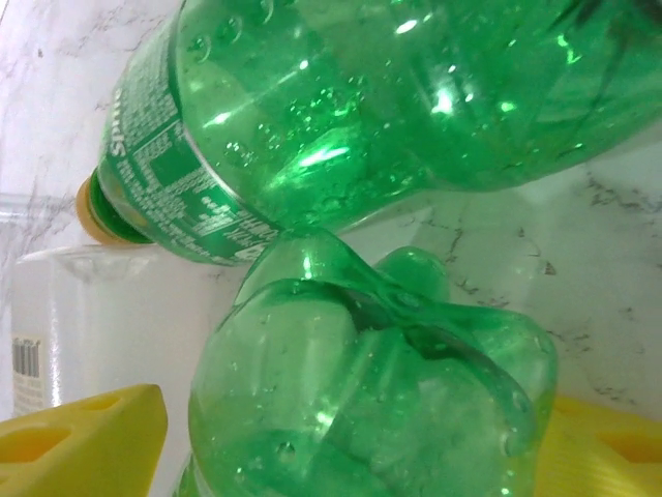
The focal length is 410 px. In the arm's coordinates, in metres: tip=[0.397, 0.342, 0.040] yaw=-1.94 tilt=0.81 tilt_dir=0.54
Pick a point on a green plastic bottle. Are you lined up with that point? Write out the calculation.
Green plastic bottle: at (193, 165)
Going straight down, the gripper lands at: (333, 409)
Error right in the image ≈ -0.006 m
Error up in the image ≈ 0.050 m
Image right, in the arm's axes = (cos(yaw), sin(yaw)) = (cos(-1.94), sin(-1.94)) = (-0.361, -0.933)
Image up, in the arm's axes = (-sin(yaw), cos(yaw)) = (0.933, -0.361)
Move = error right * image right + error up * image up = -0.006 * (-0.361, -0.933) + 0.050 * (0.933, -0.361) = (0.049, -0.012) m
New position = tip + move = (0.397, 0.342) + (0.049, -0.012) = (0.446, 0.330) m
Distance to move = sqrt(0.049^2 + (-0.012)^2) = 0.050 m
Lined up (within 0.02 m)? 0.050 >= 0.02, so no
